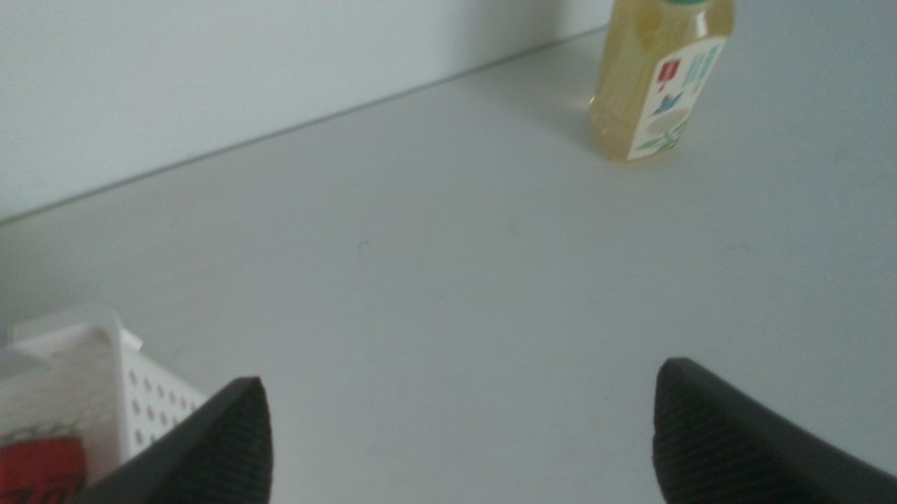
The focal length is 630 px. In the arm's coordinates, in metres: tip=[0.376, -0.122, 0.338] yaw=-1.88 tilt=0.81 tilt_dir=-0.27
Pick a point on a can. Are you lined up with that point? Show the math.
Can: pixel (41, 469)
Spot straight below the gripper: below the picture
Gap right in the picture ≈ -0.243 m
Gap up in the picture ≈ 0.024 m
Picture right, in the arm's axes = (cos(yaw), sin(yaw)) = (cos(-1.88), sin(-1.88)) = (-0.304, -0.953)
Picture up, in the arm's axes = (-sin(yaw), cos(yaw)) = (0.953, -0.304)
Move = gap right × picture right + gap up × picture up = -0.243 × (-0.304, -0.953) + 0.024 × (0.953, -0.304) = (0.097, 0.224) m
Goal = tip + move = (0.376, -0.122) + (0.097, 0.224) = (0.473, 0.102) m
Length of the move = √(0.097² + 0.224²) = 0.244 m
Lined up (within 0.02 m)? 0.244 ≥ 0.02, so no
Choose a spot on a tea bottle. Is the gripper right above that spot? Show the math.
Tea bottle: pixel (659, 77)
Spot straight below the gripper: below the picture
Gap right in the picture ≈ 0.114 m
Gap up in the picture ≈ 0.227 m
Picture right, in the arm's axes = (cos(yaw), sin(yaw)) = (cos(-1.88), sin(-1.88)) = (-0.304, -0.953)
Picture up, in the arm's axes = (-sin(yaw), cos(yaw)) = (0.953, -0.304)
Move = gap right × picture right + gap up × picture up = 0.114 × (-0.304, -0.953) + 0.227 × (0.953, -0.304) = (0.182, -0.178) m
Goal = tip + move = (0.376, -0.122) + (0.182, -0.178) = (0.558, -0.300) m
Length of the move = √(0.182² + (-0.178)²) = 0.255 m
Lined up (within 0.02 m)? 0.255 ≥ 0.02, so no
